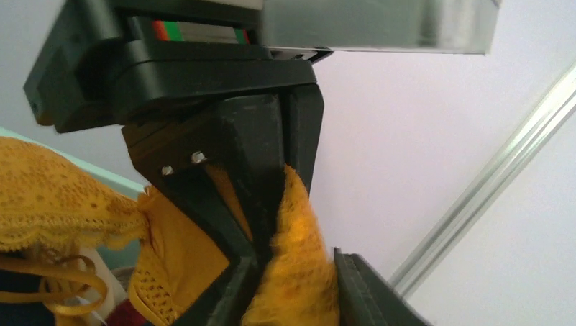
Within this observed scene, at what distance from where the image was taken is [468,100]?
0.400m

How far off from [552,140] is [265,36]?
1.636 ft

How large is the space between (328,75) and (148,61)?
30.0 centimetres

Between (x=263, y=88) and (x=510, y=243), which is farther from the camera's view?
(x=510, y=243)

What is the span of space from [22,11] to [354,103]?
329 mm

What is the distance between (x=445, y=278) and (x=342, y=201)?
20.8 centimetres

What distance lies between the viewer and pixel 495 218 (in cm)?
43.6

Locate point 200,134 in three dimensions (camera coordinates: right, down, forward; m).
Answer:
(-0.025, -0.008, 0.090)

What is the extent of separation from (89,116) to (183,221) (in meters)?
0.058

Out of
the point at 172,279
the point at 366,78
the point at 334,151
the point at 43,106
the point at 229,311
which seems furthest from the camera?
the point at 334,151

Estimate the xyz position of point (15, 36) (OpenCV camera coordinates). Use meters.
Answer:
(-0.241, -0.112, 0.275)

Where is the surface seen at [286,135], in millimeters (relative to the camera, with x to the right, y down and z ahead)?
(-1, -10, 110)

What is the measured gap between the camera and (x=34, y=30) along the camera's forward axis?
0.904ft

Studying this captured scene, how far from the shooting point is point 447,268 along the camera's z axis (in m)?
0.464

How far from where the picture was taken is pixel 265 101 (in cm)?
9.3

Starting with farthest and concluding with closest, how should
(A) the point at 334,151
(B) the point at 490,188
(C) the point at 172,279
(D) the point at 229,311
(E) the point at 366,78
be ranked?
(B) the point at 490,188 → (A) the point at 334,151 → (E) the point at 366,78 → (C) the point at 172,279 → (D) the point at 229,311

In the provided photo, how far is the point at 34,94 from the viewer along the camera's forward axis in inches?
3.61

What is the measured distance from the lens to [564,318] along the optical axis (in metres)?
0.326

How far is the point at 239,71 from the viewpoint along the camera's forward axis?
0.276 feet

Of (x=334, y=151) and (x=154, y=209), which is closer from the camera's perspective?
(x=154, y=209)

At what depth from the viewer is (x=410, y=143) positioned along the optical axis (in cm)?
40.7

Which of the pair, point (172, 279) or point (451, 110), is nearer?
point (172, 279)

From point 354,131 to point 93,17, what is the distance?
1.124ft
